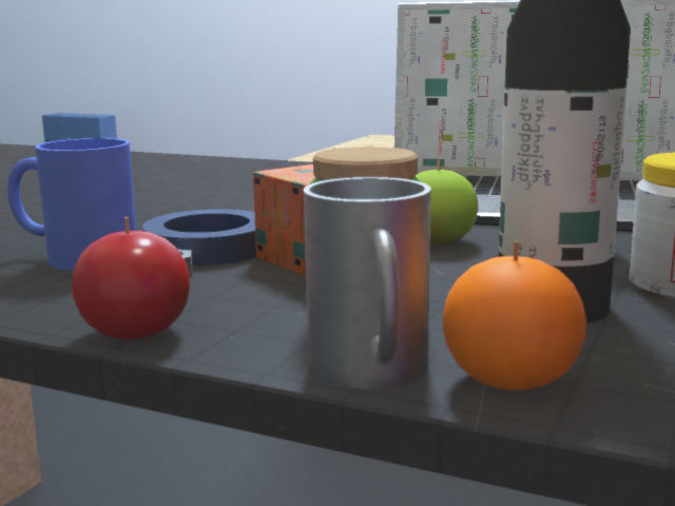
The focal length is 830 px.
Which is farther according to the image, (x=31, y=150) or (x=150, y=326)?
(x=31, y=150)

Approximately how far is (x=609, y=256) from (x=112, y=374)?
32.3 cm

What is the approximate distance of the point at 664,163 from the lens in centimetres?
57.2

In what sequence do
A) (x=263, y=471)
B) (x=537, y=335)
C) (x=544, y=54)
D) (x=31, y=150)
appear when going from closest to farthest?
(x=537, y=335) → (x=544, y=54) → (x=31, y=150) → (x=263, y=471)

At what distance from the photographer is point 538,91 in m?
0.510

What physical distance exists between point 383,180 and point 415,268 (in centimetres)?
6.8

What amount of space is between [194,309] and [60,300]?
104 mm

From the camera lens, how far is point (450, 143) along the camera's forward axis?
3.383ft

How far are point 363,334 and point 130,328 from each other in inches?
6.00

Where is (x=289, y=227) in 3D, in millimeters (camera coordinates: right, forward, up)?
(-38, 661, 21)

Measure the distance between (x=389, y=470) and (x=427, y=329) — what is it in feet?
4.220

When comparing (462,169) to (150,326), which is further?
(462,169)

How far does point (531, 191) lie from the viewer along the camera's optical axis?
1.732ft

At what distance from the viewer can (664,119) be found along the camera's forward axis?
0.964m

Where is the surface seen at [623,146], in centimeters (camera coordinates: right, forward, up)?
(33.7, 97.9, 12.6)

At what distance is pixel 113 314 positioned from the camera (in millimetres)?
497

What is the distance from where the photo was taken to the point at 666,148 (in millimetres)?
967

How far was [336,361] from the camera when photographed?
45.1 centimetres

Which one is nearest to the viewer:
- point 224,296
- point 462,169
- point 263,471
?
point 224,296

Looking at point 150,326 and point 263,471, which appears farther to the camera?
point 263,471

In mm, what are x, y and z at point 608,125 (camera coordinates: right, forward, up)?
(167, 513, 78)

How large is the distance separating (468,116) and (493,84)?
4.7 centimetres

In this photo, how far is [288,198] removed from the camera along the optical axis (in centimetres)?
65.5
